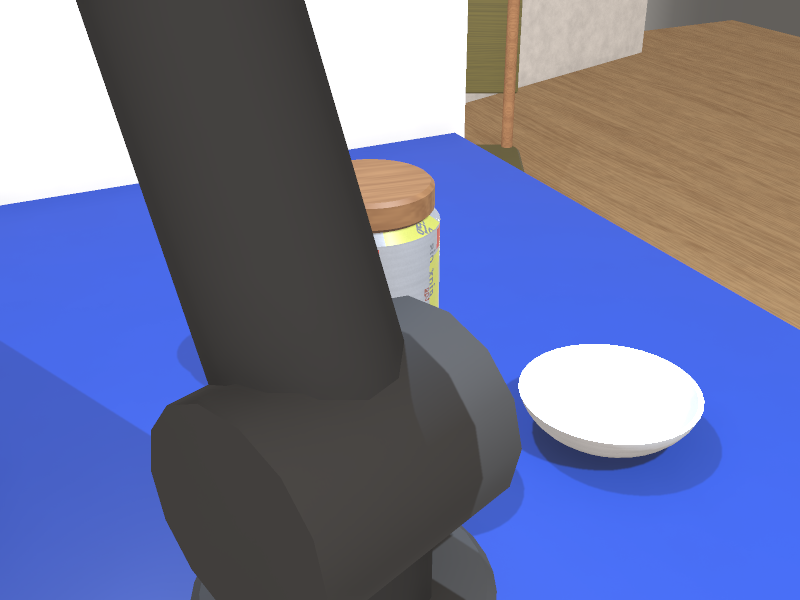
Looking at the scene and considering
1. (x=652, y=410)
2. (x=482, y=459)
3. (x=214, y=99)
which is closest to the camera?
(x=214, y=99)

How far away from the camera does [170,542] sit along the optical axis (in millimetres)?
452

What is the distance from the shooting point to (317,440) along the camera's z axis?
299 millimetres

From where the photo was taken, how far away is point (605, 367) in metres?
0.562

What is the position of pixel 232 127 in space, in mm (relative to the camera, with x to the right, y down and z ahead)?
(-52, -53, 291)

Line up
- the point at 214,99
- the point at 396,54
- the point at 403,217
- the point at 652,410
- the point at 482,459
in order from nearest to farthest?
the point at 214,99 → the point at 482,459 → the point at 403,217 → the point at 652,410 → the point at 396,54

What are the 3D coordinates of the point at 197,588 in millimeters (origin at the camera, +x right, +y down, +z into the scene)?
(-82, 117, 380)

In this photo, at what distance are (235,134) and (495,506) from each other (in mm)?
260

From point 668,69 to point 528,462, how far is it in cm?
468.2

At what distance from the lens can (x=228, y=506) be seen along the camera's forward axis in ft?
1.038

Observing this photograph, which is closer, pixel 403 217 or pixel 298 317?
pixel 298 317

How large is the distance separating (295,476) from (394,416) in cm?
4.4

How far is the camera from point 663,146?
3744 mm

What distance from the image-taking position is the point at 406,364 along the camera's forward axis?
1.095ft

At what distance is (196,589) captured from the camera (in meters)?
0.380

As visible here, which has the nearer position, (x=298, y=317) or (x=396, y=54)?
(x=298, y=317)

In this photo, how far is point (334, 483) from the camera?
0.296m

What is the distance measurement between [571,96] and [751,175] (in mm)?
1166

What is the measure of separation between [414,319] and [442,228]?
43.6 cm

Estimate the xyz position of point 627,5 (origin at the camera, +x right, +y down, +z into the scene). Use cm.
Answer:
(118.9, -153.9, 491.1)

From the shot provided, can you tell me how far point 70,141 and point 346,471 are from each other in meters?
0.636

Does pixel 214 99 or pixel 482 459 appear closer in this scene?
pixel 214 99

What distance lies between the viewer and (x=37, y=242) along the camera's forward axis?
30.04 inches
